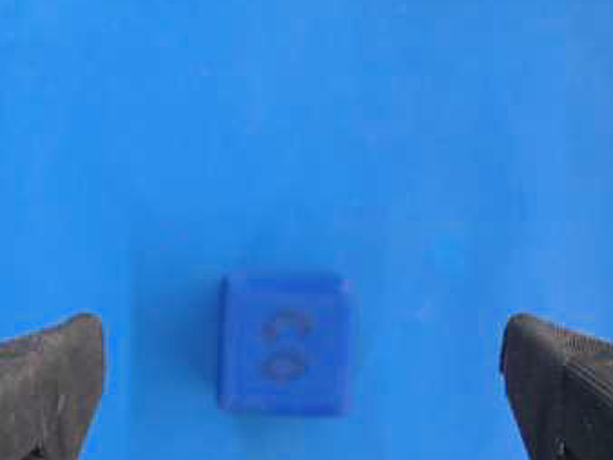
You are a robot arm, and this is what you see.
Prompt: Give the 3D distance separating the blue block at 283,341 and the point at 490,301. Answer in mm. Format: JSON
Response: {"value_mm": 82}

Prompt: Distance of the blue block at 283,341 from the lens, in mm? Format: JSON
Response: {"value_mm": 315}

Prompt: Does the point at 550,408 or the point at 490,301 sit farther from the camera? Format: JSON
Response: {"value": "point at 490,301"}

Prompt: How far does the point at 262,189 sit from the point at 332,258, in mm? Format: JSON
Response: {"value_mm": 31}

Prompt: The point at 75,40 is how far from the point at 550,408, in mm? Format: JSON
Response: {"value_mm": 255}

